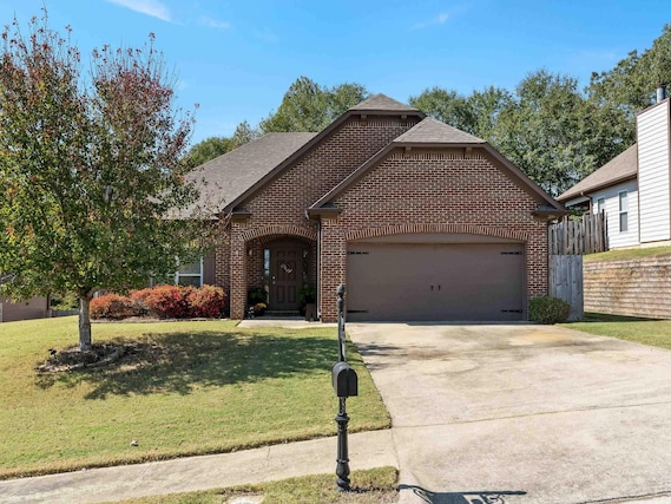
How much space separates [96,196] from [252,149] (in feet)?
39.1

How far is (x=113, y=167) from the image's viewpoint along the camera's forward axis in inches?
355

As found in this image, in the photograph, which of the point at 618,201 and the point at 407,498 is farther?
the point at 618,201

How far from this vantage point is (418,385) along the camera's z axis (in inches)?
285

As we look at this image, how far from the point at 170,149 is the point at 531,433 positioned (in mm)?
8065

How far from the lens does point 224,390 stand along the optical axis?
7.28 metres

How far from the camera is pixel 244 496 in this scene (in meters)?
4.08

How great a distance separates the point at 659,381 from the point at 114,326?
11.9m

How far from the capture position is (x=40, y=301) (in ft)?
79.9

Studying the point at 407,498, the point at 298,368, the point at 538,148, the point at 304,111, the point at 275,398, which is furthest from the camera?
the point at 304,111

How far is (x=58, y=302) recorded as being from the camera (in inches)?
1047

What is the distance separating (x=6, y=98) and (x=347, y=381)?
7.89m

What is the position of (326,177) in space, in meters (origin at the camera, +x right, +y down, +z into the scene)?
(-0.30, -2.36, 15.69)

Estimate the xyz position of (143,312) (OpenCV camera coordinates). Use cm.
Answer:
(-595, 186, 1519)

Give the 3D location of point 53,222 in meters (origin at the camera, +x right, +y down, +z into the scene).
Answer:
(-4.95, -0.52, 8.58)

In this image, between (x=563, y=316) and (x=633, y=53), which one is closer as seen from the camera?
(x=563, y=316)

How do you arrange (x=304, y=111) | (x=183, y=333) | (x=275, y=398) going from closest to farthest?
(x=275, y=398) → (x=183, y=333) → (x=304, y=111)

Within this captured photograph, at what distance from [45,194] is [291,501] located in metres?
7.28

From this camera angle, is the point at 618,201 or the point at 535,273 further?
the point at 618,201

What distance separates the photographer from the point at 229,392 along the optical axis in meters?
7.16

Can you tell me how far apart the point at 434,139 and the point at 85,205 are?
30.0 ft

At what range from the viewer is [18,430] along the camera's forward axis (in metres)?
5.99

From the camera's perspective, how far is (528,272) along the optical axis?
1399 cm
